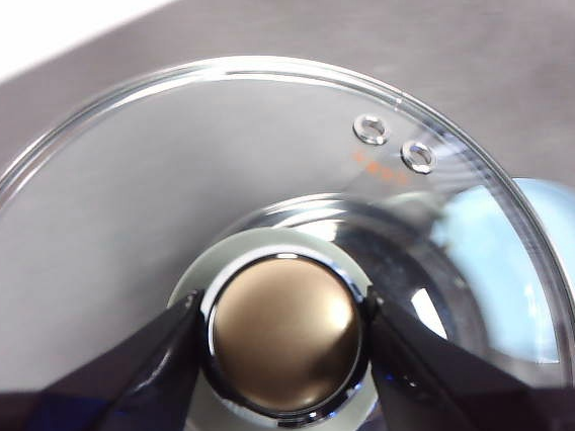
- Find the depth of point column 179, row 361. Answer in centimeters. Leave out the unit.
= 10.1
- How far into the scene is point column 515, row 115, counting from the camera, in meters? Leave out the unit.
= 0.594
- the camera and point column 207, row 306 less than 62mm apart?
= No
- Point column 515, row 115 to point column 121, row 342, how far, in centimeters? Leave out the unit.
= 61.5
